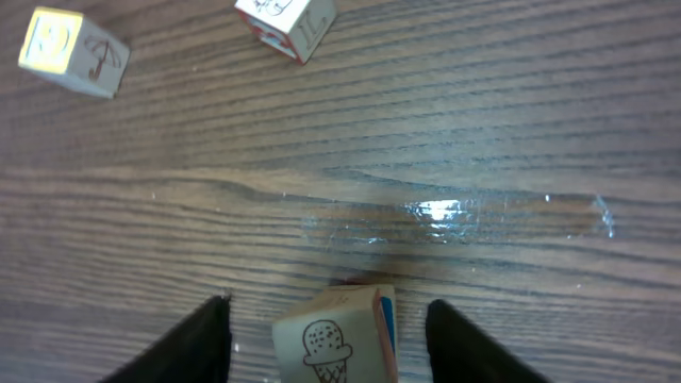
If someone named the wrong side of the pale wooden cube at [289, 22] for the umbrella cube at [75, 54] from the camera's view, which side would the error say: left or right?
right
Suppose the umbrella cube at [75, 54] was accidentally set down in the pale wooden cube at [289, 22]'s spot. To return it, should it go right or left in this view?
left
